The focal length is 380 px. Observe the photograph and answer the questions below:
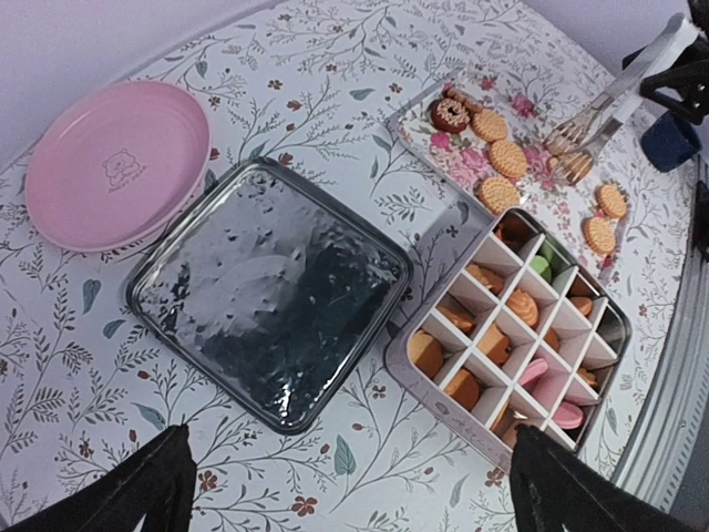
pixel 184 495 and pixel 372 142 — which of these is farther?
pixel 372 142

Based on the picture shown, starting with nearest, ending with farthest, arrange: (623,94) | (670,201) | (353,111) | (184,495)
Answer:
(184,495) < (623,94) < (353,111) < (670,201)

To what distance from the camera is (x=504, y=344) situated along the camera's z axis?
0.972 ft

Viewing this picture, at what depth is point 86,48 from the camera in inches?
11.88

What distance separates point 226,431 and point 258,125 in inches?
11.35

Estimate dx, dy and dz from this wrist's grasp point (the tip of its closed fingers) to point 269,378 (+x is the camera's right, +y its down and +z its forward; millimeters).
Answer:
(-63, 38, 182)

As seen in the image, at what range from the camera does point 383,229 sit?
0.344 m

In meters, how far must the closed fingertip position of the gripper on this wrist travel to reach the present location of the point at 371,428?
0.201

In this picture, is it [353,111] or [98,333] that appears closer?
[98,333]

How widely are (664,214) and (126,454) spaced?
2.415 feet

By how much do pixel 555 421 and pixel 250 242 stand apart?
11.78 inches

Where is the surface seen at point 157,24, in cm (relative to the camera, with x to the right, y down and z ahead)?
(-23.6, -28.8, 35.9)

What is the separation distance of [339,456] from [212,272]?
0.589ft

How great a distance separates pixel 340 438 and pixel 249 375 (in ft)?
0.280

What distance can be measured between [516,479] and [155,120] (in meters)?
0.407

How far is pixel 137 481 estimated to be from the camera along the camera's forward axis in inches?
2.49

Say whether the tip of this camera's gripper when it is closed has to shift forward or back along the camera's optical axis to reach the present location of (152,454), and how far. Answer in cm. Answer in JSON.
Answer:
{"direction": "back", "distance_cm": 2.1}

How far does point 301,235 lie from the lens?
32.4 centimetres

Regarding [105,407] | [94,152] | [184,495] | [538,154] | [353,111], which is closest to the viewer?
[184,495]

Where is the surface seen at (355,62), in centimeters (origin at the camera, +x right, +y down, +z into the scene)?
(0.5, -24.5, 42.4)

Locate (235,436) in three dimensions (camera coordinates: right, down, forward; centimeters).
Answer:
(-8.8, 13.3, 25.7)

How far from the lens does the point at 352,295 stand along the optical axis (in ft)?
1.026

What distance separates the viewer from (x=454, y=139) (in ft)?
1.313

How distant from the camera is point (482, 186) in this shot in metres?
0.368

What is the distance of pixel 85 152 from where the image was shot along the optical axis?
31.1 centimetres

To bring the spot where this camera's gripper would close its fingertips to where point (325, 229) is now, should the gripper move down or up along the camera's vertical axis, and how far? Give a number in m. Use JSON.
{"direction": "up", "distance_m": 0.079}

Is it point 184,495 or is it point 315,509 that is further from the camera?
point 315,509
